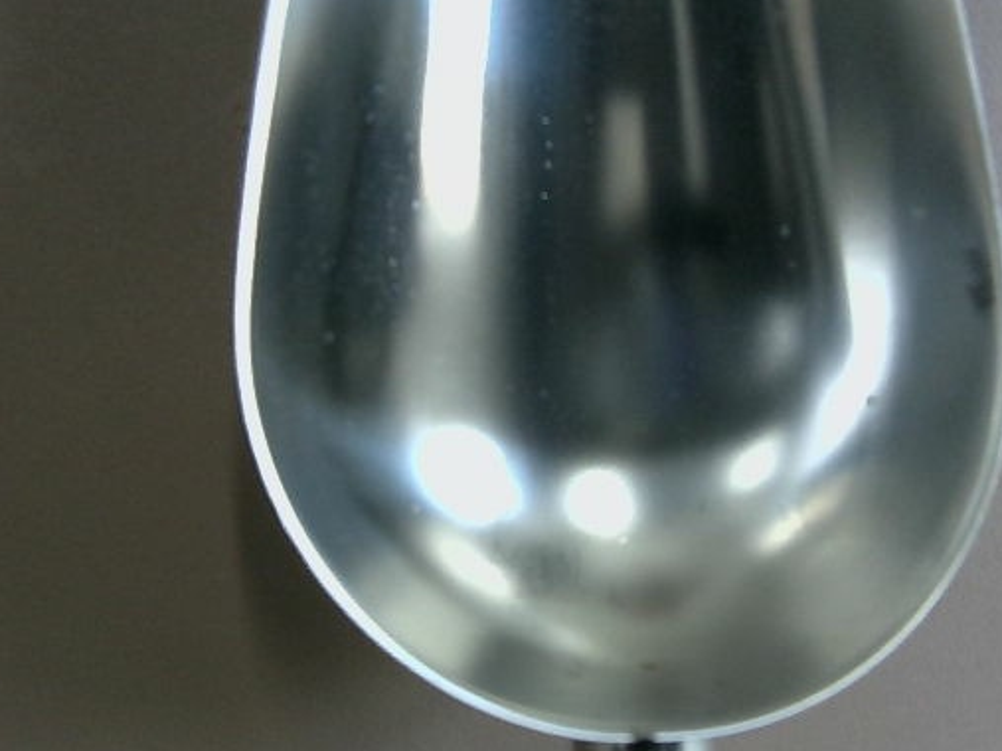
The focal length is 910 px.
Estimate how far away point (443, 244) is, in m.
0.14
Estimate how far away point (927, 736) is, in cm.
17.7
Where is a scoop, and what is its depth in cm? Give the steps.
Pixel: (627, 362)
Endpoints: (255, 456), (999, 456)
Size in pixels = 999 − 255 = 744 px
Real size ≈ 12.2 cm
Distance from the camera = focal length × real size ÷ size in pixels = 910 × 12.2 ÷ 744 = 14.9 cm
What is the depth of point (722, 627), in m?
0.13
